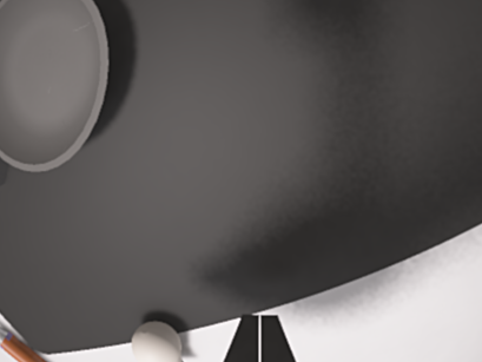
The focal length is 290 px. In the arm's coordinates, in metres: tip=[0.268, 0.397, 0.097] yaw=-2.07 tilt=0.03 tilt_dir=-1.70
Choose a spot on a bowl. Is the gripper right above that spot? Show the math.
Bowl: pixel (40, 74)
Spot straight below the gripper: (258, 289)
Gap right in the picture ≈ -0.093 m
Gap up in the picture ≈ 0.111 m
Picture right, in the arm's axes = (cos(yaw), sin(yaw)) = (cos(-2.07), sin(-2.07)) = (-0.479, -0.878)
Picture up, in the arm's axes = (-sin(yaw), cos(yaw)) = (0.878, -0.479)
Move = gap right * picture right + gap up * picture up = -0.093 * (-0.479, -0.878) + 0.111 * (0.878, -0.479) = (0.142, 0.028) m
Target = tip + move = (0.268, 0.397) + (0.142, 0.028) = (0.410, 0.425) m
Distance to move = sqrt(0.142^2 + 0.028^2) = 0.145 m
Lined up (within 0.02 m)? 0.145 >= 0.02, so no
